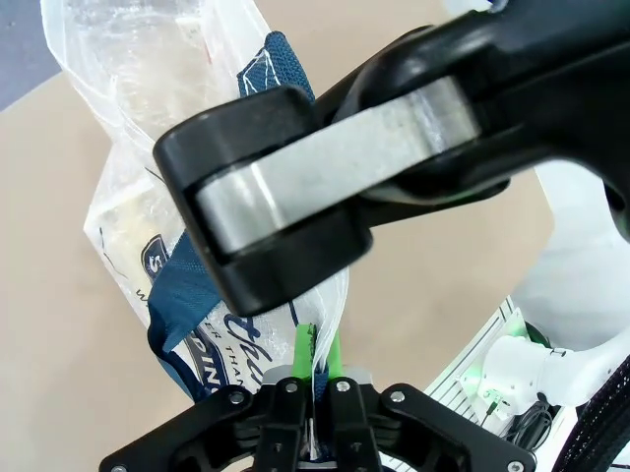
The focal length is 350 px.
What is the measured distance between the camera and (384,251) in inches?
17.93

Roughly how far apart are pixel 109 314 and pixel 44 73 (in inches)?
11.69

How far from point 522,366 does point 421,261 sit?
0.386 metres

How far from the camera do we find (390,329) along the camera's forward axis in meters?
0.456

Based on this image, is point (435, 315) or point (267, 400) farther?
point (435, 315)

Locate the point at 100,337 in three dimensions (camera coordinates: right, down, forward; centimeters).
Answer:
(-23.2, 8.8, 31.8)

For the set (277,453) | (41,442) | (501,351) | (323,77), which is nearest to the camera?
(277,453)

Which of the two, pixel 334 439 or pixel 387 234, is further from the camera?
pixel 387 234

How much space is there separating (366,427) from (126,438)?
0.365 m

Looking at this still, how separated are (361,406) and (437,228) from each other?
43.7 cm

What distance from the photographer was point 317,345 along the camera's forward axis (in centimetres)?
12.8

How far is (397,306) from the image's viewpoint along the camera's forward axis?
1.514ft

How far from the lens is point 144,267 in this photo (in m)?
0.322

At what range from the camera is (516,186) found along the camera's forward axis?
0.585 m

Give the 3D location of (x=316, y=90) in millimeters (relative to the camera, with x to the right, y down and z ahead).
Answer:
(-7, -213, 429)

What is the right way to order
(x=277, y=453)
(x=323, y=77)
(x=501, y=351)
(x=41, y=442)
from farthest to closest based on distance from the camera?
1. (x=501, y=351)
2. (x=323, y=77)
3. (x=41, y=442)
4. (x=277, y=453)

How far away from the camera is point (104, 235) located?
1.020ft

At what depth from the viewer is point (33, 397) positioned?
277mm

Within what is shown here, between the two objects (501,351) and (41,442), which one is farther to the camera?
(501,351)

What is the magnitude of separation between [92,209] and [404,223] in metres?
0.382

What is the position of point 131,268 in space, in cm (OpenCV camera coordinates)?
(-19.0, 1.5, 32.1)

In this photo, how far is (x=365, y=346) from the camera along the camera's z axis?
44.1 cm

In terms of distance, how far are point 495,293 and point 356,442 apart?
21.45 inches
